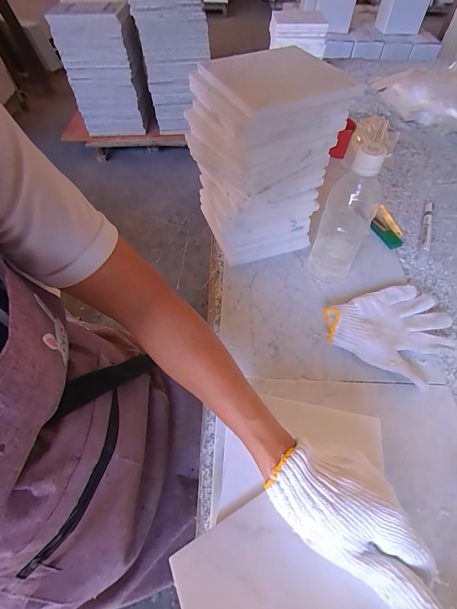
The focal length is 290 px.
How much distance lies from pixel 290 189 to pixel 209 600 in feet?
1.489

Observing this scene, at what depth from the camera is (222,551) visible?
0.238m

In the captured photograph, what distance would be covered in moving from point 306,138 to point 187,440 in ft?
1.564

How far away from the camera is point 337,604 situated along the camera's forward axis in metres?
0.201

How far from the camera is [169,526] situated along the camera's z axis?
1.367 ft

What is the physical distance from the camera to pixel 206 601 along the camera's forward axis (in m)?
0.215

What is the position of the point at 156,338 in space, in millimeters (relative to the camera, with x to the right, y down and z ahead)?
(-71, 34, 283)

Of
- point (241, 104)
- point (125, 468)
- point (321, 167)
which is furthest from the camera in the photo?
point (321, 167)

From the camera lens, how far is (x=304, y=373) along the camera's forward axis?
387mm

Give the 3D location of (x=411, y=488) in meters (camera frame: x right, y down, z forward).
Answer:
(0.201, 0.203, 0.316)

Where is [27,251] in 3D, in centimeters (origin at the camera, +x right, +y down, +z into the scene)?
(-15.0, -3.9, 21.4)

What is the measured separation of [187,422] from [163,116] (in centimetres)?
204.0

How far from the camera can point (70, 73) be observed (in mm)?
1653

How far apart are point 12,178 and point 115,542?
1.294ft

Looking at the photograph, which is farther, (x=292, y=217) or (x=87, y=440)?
(x=292, y=217)

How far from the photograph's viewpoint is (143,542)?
38.8 cm

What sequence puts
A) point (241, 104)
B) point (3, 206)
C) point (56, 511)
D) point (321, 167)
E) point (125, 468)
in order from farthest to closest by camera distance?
point (321, 167), point (125, 468), point (241, 104), point (56, 511), point (3, 206)

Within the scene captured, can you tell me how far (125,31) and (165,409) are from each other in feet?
6.855

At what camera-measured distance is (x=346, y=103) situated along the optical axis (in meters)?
0.337

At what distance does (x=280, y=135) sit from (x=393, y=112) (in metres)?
0.697

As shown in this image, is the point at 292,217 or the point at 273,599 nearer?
the point at 273,599

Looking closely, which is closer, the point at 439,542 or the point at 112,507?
the point at 439,542

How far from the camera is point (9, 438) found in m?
0.183
